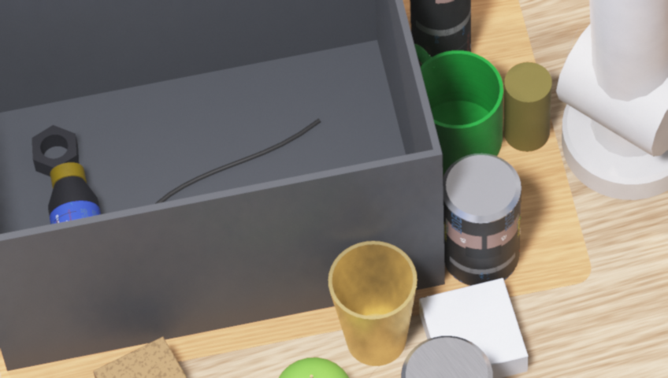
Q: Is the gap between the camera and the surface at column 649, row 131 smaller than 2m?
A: No
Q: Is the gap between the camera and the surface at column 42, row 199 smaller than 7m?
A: Yes
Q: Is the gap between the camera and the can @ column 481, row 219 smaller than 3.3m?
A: Yes
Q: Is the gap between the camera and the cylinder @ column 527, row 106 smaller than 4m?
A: Yes
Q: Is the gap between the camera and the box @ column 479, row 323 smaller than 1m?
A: No
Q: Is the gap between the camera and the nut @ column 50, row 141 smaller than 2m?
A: No
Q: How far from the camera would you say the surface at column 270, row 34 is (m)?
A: 2.70
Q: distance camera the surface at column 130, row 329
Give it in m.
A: 2.58
